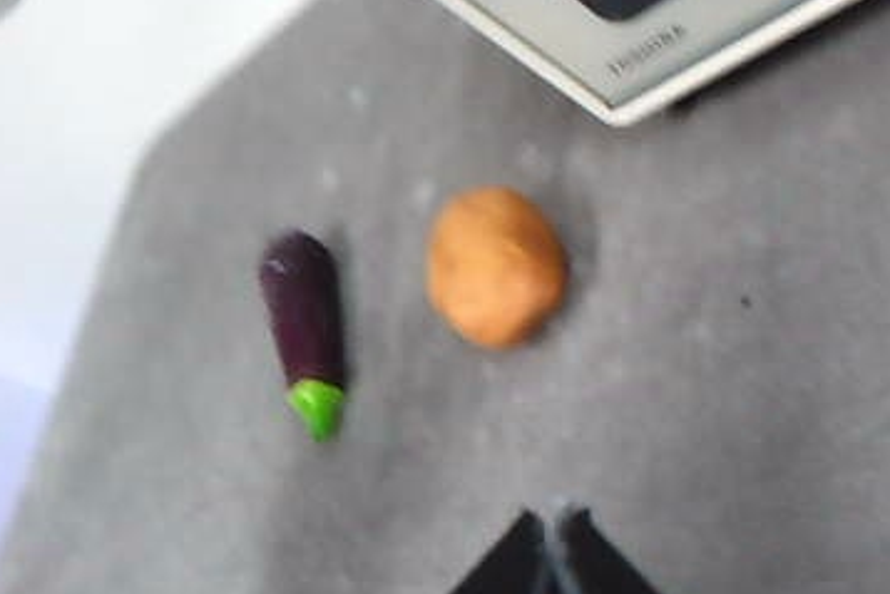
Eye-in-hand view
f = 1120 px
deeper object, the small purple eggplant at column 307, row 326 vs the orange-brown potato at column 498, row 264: the small purple eggplant
